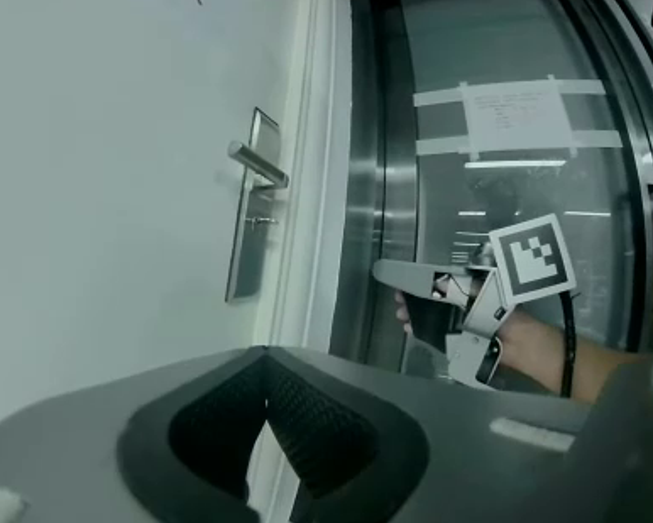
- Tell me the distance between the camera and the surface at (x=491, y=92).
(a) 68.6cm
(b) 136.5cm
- (a) 68.6cm
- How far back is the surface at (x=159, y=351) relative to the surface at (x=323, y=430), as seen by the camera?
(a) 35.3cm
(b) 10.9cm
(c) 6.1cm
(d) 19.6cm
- (d) 19.6cm
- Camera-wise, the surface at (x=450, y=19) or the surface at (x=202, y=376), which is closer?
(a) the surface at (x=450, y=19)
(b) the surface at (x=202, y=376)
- (b) the surface at (x=202, y=376)
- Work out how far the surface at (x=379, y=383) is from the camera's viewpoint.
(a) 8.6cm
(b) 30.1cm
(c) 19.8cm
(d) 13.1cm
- (a) 8.6cm
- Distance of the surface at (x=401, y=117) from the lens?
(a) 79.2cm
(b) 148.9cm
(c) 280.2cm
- (a) 79.2cm
